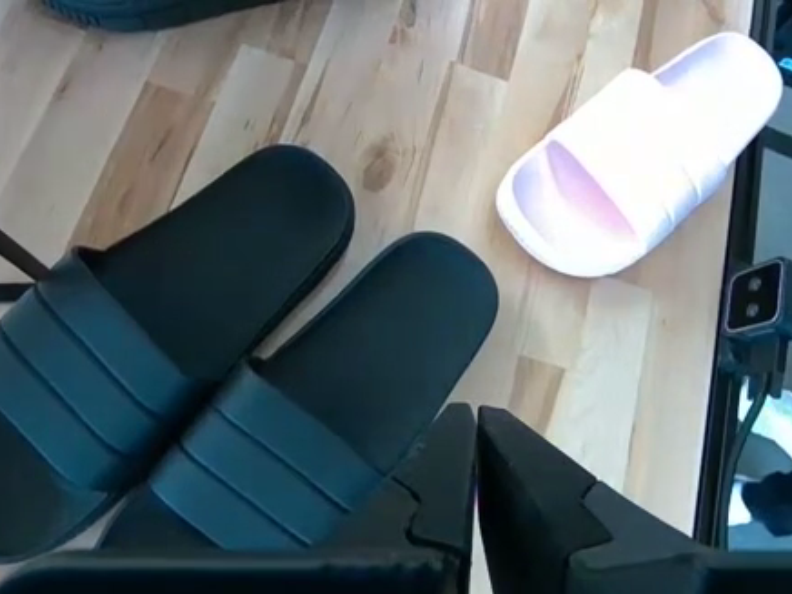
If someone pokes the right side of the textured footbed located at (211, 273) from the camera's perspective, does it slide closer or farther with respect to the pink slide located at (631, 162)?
Farther
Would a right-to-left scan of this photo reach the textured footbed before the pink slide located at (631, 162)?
No
